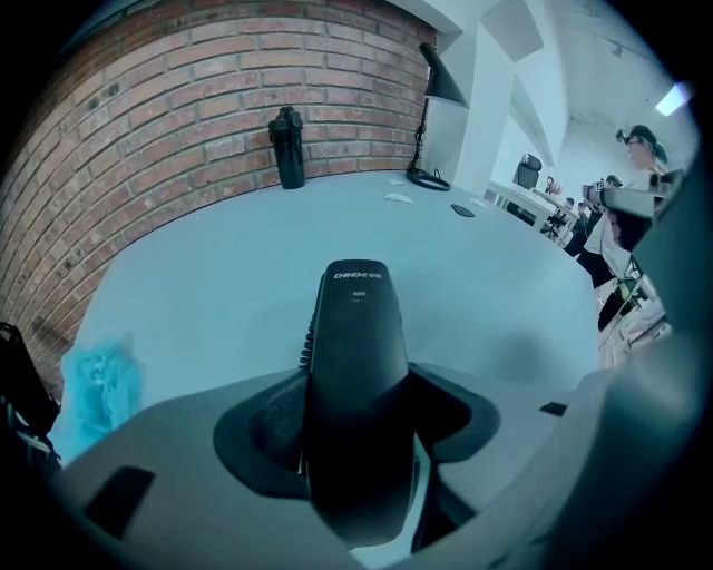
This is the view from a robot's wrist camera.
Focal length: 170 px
farther of point <497, 207> and the black telephone handset at <357, 323>:
Point <497, 207>
lens-to-point <242, 157> distance:
13.9 inches
point <208, 295> depth estimate:
6.5 inches
point <275, 272> range from camera:
7.7 inches
range point <238, 218> to the black telephone handset at <357, 323>:
14.0 inches
farthest of point <238, 218> and point <382, 268>:
Point <238, 218>
viewer distance to point <508, 261>:
9.2 inches
